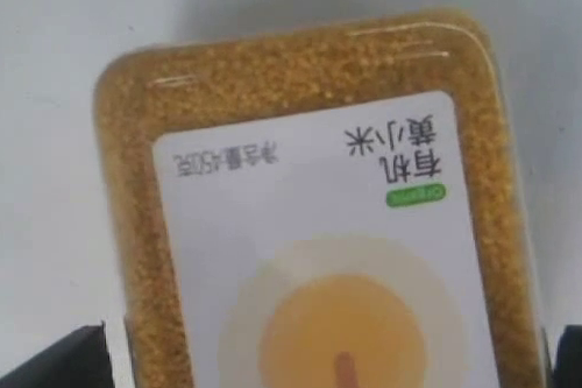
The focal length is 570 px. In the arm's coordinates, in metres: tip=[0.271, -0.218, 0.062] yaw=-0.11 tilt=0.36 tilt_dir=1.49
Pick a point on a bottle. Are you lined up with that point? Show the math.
Bottle: pixel (331, 240)
Going straight down, the gripper lands at: (336, 367)
Gap right in the image ≈ -0.001 m
Gap up in the image ≈ 0.026 m
Image right, in the arm's axes = (cos(yaw), sin(yaw)) = (cos(-0.11), sin(-0.11)) = (0.994, -0.110)
Image up, in the arm's axes = (-sin(yaw), cos(yaw)) = (0.110, 0.994)
Move = gap right × image right + gap up × image up = -0.001 × (0.994, -0.110) + 0.026 × (0.110, 0.994) = (0.002, 0.026) m
Target = tip + move = (0.271, -0.218) + (0.002, 0.026) = (0.273, -0.192) m
Length of the move = √(0.002² + 0.026²) = 0.026 m
Lined up (within 0.02 m)? 0.026 ≥ 0.02, so no
